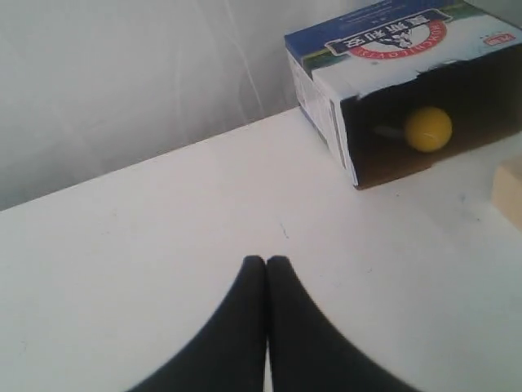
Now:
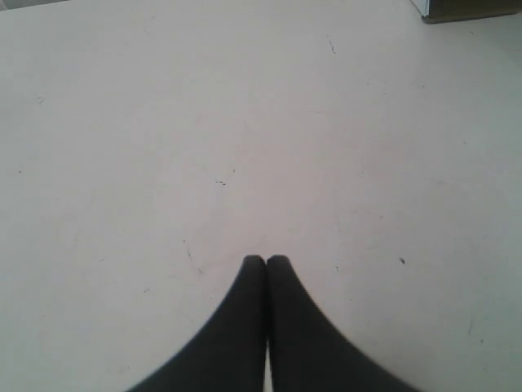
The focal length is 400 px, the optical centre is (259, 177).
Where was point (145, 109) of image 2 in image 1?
[119, 341]
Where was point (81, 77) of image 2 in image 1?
[50, 308]
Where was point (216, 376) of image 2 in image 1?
on the gripper
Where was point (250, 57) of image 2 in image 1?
[206, 252]
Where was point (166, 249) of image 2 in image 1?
out of view
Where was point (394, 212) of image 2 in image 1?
out of view
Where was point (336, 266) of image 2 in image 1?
out of view
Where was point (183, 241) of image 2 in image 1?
out of view
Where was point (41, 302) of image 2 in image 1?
out of view
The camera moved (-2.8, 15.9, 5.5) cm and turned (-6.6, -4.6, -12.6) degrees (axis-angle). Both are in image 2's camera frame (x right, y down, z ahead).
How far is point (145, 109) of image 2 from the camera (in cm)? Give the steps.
Match in image 1: (119, 341)
Lens distortion: small
Without the rotation = (119, 341) rotated by (6.6, 4.6, 12.6) degrees = (133, 258)
Shift in y = 258 - 109 = 149 px
Pixels from centre = 258 - 177 = 81 px
Depth = (focal length * move down - pixels from centre * move ahead) / shift = (400 * 15.9 - 81 * 5.5) / 149 = (6360 - 445.5) / 149 = 5914.5 / 149 = 39.7 cm
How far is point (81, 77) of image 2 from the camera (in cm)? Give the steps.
Match in image 1: (50, 308)
Lens distortion: small
Without the rotation = (50, 308) rotated by (6.6, 4.6, 12.6) degrees = (77, 213)
Shift in y = 213 - 77 = 136 px
Pixels from centre = 213 - 177 = 36 px
Depth = (focal length * move down - pixels from centre * move ahead) / shift = (400 * 15.9 - 36 * 5.5) / 136 = (6360 - 198) / 136 = 6162 / 136 = 45.3 cm
